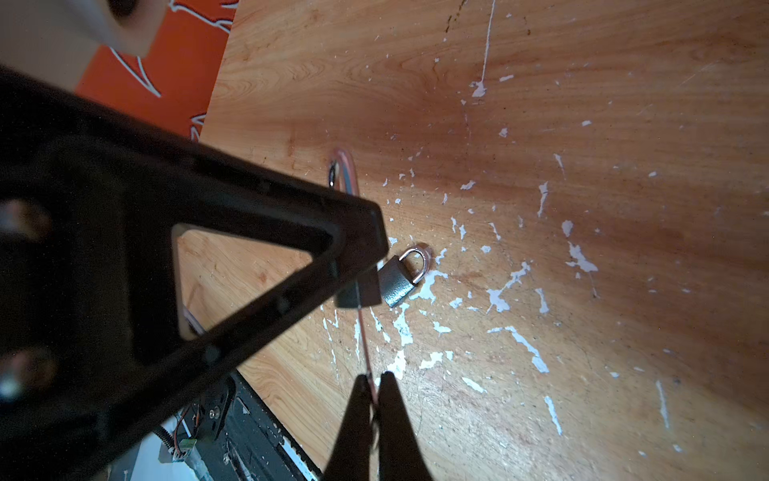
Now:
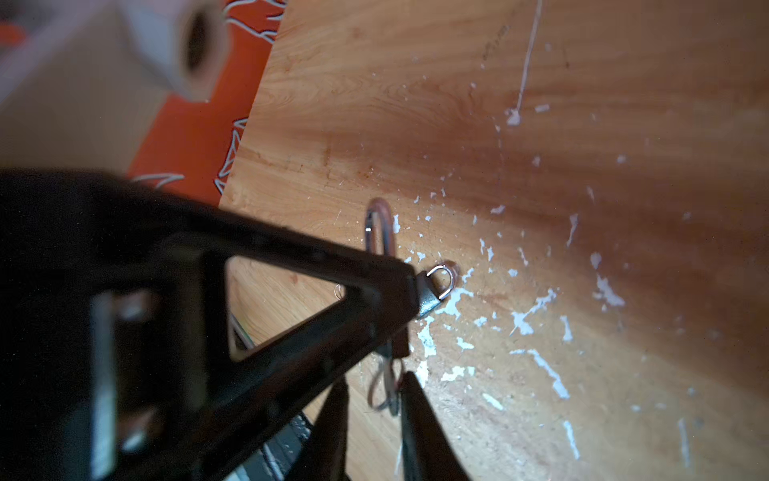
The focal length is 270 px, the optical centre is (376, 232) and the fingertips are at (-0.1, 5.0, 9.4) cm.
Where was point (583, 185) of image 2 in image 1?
[551, 153]
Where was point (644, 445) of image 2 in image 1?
[624, 411]
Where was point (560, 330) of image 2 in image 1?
[536, 302]
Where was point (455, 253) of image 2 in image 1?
[427, 234]
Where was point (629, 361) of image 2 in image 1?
[605, 327]
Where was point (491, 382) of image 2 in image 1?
[470, 365]
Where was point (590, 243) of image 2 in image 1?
[561, 211]
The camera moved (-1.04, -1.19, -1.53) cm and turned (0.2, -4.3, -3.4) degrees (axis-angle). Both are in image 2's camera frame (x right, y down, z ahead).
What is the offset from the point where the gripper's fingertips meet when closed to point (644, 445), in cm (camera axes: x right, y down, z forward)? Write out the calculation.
Same point in image 1: (624, 411)
Lens distortion: small
Without the rotation = (624, 411) rotated by (-0.2, 4.3, 3.4) degrees = (653, 442)
Shift in x = 653 - 644 = 9 px, too small to triangulate
Depth by eye ≈ 15.0 cm
Right of the camera ≈ 14.9 cm
Down from the camera ≈ 11.1 cm
Offset = (right, down, depth) - fingertips = (14.9, 11.1, 15.0) - (-0.1, 5.0, 9.4) = (15.0, 6.1, 5.6) cm
Would the fingertips close on that exact spot? no
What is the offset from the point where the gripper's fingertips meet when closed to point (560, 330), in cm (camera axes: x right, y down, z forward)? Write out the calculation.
Same point in image 1: (536, 302)
Lens distortion: small, but non-square pixels can throw off triangulation
Depth by eye ≈ 18.3 cm
Right of the camera ≈ 12.6 cm
Down from the camera ≈ 6.2 cm
Offset = (right, down, depth) - fingertips = (12.6, 6.2, 18.3) - (-0.1, 5.0, 9.4) = (12.7, 1.2, 8.9) cm
Would the fingertips close on that exact spot? no
